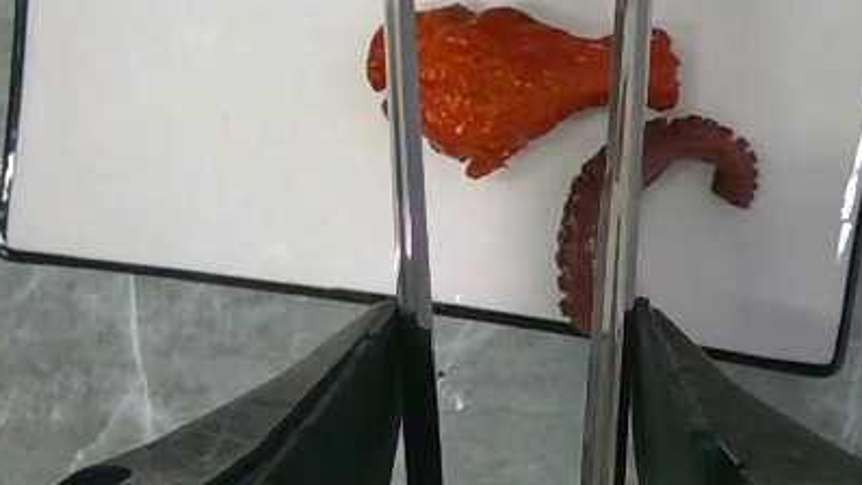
Give the distance from the end effector fingertips to the drumstick @ [497, 83]. Give it in cm.
6.4 centimeters
